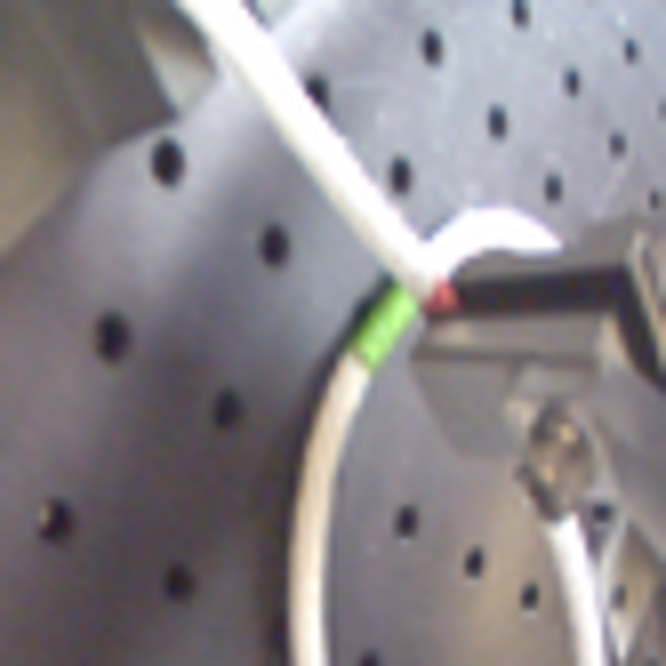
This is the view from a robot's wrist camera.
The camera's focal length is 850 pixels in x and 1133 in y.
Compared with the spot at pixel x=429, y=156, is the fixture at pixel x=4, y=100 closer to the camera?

yes

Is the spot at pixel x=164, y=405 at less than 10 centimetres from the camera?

no

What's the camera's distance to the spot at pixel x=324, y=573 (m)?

0.162 metres

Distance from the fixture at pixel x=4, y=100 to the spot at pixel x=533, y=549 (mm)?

148 millimetres

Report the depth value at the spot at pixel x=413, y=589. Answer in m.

0.178 metres

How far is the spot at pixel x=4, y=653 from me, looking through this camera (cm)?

12.0 centimetres

